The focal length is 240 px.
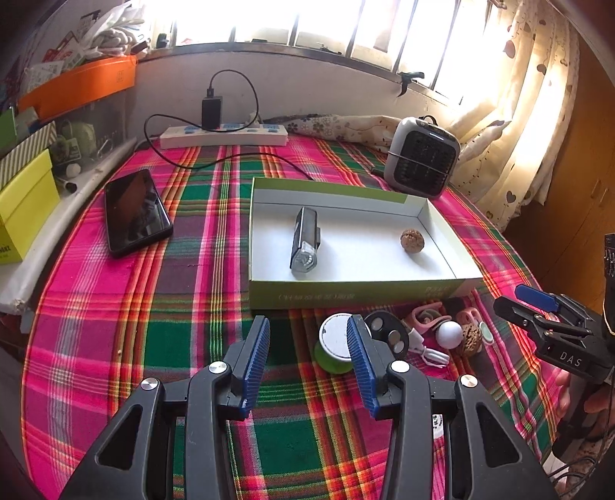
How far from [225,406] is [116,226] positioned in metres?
0.24

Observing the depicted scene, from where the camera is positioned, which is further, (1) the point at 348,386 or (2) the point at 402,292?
(2) the point at 402,292

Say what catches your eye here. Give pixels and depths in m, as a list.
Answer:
- small grey heater (423, 158): 0.330 m
- black disc (386, 334): 0.161 m
- walnut (412, 239): 0.250 m
- white cap (333, 344): 0.139 m
- white ball (449, 333): 0.172 m
- black bike light (305, 240): 0.201 m

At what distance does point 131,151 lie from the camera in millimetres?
357

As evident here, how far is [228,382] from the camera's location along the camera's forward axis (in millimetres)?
73

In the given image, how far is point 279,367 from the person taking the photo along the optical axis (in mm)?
152

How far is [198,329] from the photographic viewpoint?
0.16 m

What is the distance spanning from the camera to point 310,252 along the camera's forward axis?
7.68 inches

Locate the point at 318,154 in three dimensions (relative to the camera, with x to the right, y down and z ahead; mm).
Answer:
(22, -211, 434)

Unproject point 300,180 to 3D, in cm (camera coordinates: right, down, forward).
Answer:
(-0.8, -9.3, 26.1)

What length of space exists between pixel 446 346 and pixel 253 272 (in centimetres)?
18.5

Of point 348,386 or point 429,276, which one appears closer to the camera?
point 348,386

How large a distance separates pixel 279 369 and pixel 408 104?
27.50 inches

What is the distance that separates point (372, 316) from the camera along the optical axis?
0.17m

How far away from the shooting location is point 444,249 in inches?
10.76

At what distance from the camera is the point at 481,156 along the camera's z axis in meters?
0.62

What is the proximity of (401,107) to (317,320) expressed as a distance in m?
0.63

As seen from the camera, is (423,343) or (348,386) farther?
(423,343)
